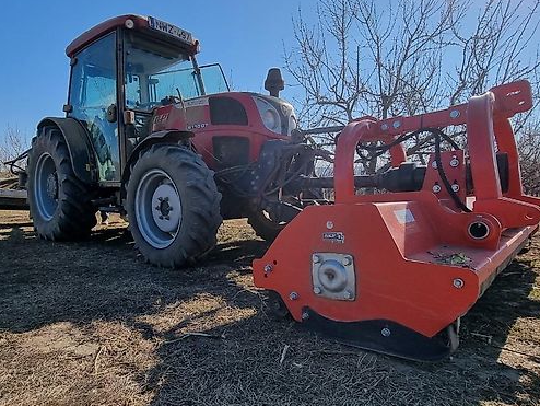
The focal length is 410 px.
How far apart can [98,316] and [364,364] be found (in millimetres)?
1596

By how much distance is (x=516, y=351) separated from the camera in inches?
79.4

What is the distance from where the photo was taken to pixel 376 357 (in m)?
1.89

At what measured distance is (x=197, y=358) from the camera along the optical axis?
1.88m

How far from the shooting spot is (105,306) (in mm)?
2625

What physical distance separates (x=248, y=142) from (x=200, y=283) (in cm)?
160

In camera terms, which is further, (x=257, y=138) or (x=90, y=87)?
(x=90, y=87)

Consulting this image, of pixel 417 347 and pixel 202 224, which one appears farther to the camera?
pixel 202 224

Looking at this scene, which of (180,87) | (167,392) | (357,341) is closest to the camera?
(167,392)

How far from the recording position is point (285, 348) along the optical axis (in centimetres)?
197

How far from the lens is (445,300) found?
5.60 ft

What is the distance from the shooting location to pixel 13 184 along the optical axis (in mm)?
8405

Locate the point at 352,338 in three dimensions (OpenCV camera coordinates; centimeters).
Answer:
(39, 65, 198)

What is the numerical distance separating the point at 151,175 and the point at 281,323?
91.2 inches

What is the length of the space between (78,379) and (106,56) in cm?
439

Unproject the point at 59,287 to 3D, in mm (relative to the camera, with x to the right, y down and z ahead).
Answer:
(-1651, 659, 3076)

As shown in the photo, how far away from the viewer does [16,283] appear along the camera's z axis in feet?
10.3

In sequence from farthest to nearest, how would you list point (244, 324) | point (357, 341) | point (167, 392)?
point (244, 324) → point (357, 341) → point (167, 392)

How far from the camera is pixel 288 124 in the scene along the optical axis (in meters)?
4.57

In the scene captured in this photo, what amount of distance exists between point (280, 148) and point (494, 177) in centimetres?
195

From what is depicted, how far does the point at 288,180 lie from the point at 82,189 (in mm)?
3002

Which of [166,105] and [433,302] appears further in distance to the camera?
[166,105]

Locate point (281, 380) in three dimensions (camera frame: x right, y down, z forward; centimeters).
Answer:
(4, 74, 169)
